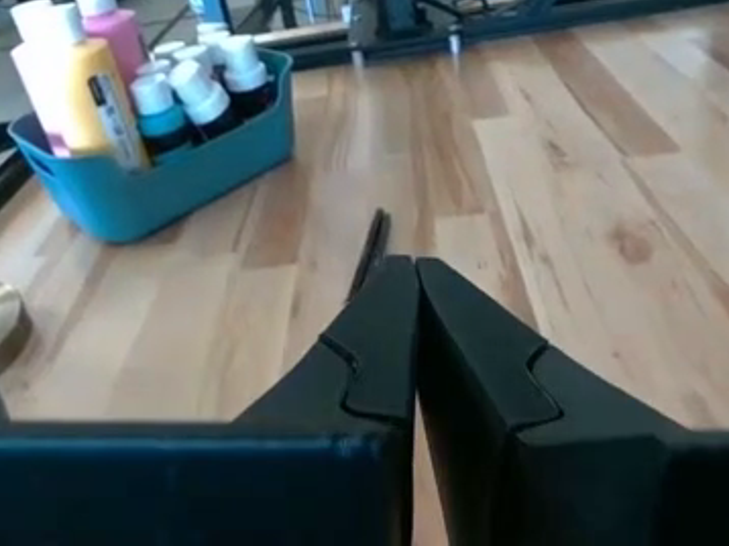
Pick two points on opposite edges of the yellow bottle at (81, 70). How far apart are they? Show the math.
Physical size ≈ 9.9 cm
Edge pixels: (63, 5), (105, 153)
Apparent size = √((105 − 63)² + (153 − 5)²) = 154 px
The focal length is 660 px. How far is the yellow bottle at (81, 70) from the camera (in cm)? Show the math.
Distance = focal length × physical size ÷ apparent size = 660 × 9.9 ÷ 154 = 42.4 cm
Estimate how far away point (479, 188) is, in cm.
46.0
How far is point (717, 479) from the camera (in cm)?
3.5
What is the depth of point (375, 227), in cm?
43.4
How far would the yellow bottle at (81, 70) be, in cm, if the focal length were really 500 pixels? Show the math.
Distance = focal length × physical size ÷ apparent size = 500 × 9.9 ÷ 154 = 32.1 cm
